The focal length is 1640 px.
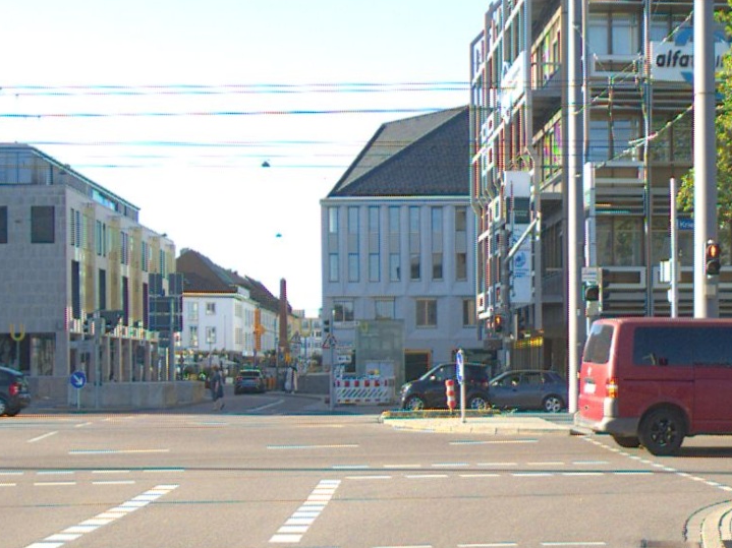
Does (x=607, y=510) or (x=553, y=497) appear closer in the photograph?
(x=607, y=510)

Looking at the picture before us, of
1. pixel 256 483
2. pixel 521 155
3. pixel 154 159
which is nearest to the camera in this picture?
pixel 256 483

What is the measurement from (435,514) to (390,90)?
1983cm

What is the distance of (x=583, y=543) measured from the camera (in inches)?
517

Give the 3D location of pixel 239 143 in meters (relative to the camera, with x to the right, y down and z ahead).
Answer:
(-2.59, -2.55, 34.50)

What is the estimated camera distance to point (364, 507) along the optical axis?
16.4 meters

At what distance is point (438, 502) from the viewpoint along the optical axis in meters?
17.0

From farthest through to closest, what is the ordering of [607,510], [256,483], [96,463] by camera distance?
[96,463]
[256,483]
[607,510]

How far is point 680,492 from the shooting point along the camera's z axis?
17.9 m

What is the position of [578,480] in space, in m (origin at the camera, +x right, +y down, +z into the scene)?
(2.56, 2.38, 19.64)

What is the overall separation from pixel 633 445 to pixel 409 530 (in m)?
10.2

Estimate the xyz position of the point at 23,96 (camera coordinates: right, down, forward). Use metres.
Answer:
(-6.91, -3.42, 34.34)

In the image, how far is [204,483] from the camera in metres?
19.6

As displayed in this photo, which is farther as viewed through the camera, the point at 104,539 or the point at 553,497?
the point at 553,497

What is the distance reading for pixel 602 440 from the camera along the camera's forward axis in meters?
25.6

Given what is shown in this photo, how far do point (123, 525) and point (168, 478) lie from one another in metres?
5.38

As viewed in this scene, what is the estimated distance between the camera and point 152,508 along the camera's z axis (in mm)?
16711

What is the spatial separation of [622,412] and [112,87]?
14.9 metres

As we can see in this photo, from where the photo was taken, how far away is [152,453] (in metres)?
25.2

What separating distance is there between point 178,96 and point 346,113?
4527 mm

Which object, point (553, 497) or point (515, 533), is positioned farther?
point (553, 497)

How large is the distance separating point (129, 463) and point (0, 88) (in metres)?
12.7

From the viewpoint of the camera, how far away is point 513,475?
20.3 meters
